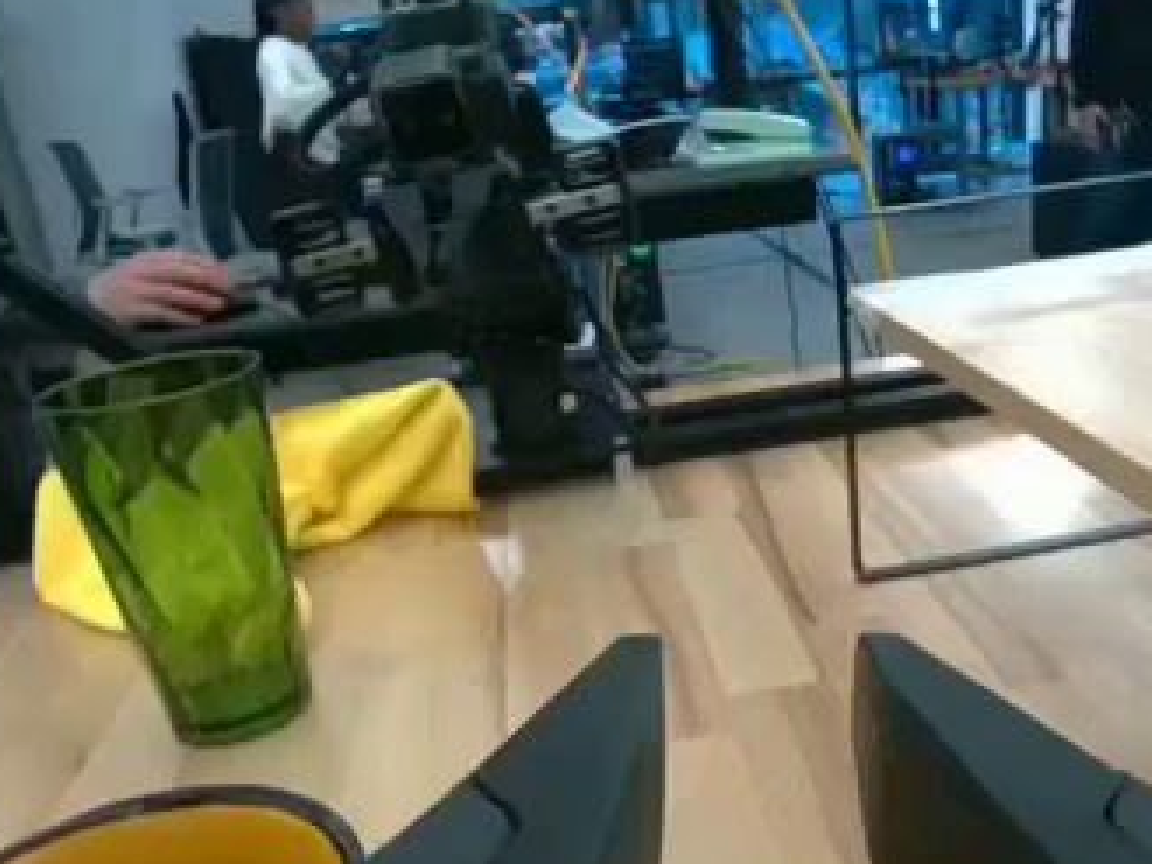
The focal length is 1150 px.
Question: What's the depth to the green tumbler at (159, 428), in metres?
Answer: Depth: 0.445m.

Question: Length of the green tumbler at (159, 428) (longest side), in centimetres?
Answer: 16.7cm end to end.

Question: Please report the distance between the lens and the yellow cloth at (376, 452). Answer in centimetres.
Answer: Roughly 70.8cm from the viewpoint.

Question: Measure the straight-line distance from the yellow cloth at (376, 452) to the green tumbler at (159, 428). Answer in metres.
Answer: Close to 0.264m.

